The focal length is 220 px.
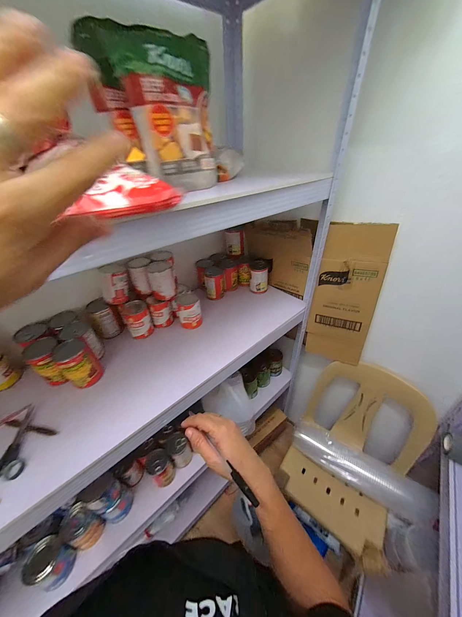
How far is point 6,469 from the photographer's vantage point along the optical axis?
0.414m

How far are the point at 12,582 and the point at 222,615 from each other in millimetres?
830

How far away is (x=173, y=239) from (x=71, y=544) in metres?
0.858

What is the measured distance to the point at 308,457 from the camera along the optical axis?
89.6 cm

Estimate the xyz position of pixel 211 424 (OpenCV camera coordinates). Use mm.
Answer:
(-29, 172, 319)

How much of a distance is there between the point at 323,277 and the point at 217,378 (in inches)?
18.85

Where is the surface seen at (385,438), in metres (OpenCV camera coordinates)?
(0.623, 0.520, 0.867)

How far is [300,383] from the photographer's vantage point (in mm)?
1179

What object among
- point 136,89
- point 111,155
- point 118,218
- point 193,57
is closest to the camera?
point 111,155

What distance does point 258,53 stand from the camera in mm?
590

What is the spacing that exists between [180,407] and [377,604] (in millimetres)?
964

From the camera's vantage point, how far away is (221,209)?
390mm

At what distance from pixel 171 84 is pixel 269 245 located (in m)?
0.555

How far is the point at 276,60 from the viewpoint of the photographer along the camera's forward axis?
58.4cm

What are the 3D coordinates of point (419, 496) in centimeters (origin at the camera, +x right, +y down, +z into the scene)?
(63.9, 63.7, 73.0)

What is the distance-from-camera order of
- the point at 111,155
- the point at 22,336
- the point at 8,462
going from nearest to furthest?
1. the point at 111,155
2. the point at 8,462
3. the point at 22,336

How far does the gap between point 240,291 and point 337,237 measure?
0.396 metres

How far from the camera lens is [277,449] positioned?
4.082 ft

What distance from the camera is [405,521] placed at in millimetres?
743

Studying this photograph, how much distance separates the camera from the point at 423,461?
2.904 ft

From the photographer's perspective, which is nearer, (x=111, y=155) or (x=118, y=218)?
(x=111, y=155)

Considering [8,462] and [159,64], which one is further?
[8,462]

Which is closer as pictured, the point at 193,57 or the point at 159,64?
the point at 159,64
